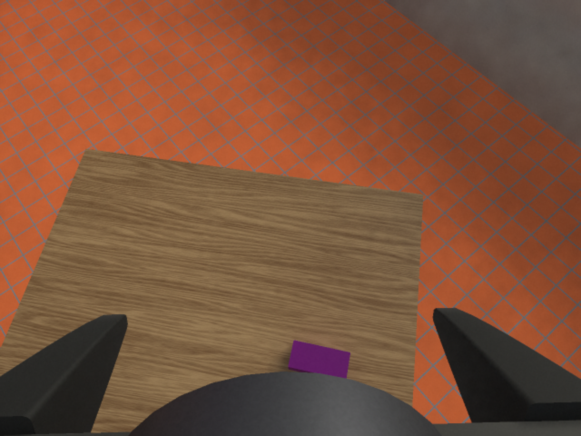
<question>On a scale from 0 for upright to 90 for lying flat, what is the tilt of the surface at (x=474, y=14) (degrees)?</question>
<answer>Roughly 0 degrees.</answer>
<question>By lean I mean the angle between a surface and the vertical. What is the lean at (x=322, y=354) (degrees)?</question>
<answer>Roughly 90 degrees.</answer>
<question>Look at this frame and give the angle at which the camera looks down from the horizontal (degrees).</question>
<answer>Roughly 65 degrees.</answer>
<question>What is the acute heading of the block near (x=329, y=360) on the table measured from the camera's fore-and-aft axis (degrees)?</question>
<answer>Roughly 75 degrees.</answer>
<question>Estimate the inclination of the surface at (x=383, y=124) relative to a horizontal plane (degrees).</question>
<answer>Roughly 0 degrees.</answer>
